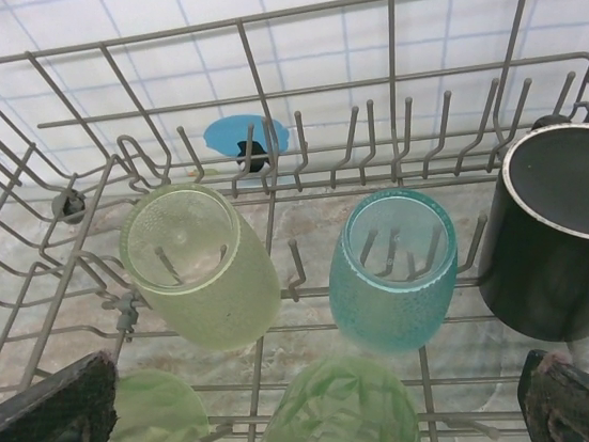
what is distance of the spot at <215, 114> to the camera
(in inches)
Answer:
16.2 inches
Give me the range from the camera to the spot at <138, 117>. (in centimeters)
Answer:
42.3 centimeters
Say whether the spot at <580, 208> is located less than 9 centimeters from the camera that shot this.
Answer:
nope
